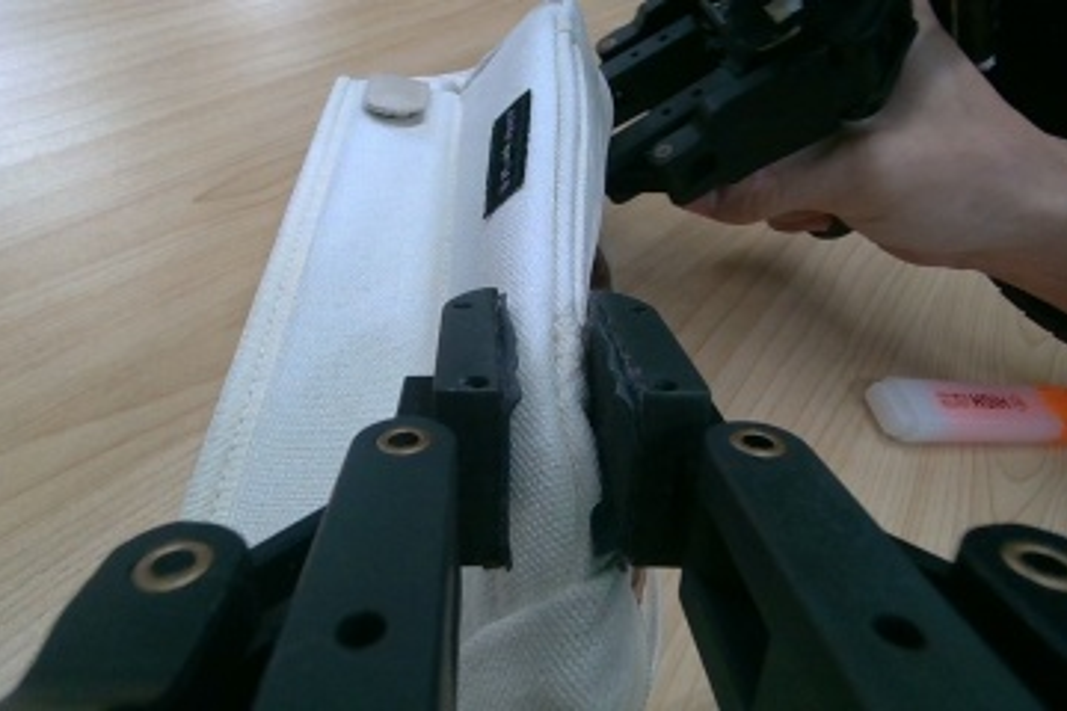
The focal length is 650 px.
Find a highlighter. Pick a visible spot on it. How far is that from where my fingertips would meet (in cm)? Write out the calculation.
Where the fingertips would meet: pixel (559, 398), depth ≈ 11.4 cm
Highlighter: pixel (929, 410), depth ≈ 23.4 cm
Ahead = object depth − fingertip depth = 23.4 − 11.4 = 12.0 cm
Right of the fingertips ≈ 14.6 cm
Down from the fingertips ≈ 1.2 cm
Total distance = √(ahead² + right² + down²) = √(12.0² + 14.6² + 1.2²) = 18.9 cm
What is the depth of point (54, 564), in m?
0.15
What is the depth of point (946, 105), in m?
0.18
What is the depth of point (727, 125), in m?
0.18
